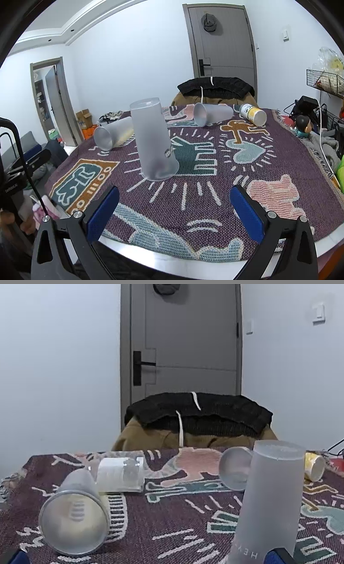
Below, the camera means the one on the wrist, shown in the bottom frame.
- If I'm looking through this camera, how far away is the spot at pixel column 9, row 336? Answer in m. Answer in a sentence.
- Looking through the camera, the spot at pixel column 9, row 336 is about 1.607 metres away.
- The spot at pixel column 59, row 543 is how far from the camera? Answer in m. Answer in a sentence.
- The spot at pixel column 59, row 543 sits 0.303 metres from the camera.
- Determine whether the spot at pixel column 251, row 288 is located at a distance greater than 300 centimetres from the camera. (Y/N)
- N
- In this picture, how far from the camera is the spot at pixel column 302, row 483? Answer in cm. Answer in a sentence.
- Seen from the camera, the spot at pixel column 302, row 483 lies at a depth of 26.4 centimetres.
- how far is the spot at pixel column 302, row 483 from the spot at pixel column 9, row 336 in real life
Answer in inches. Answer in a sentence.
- The real-world distance between the spot at pixel column 9, row 336 and the spot at pixel column 302, row 483 is approximately 76.1 inches.
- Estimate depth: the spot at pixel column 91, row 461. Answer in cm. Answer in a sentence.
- Measured from the camera, the spot at pixel column 91, row 461 is 62.3 centimetres away.
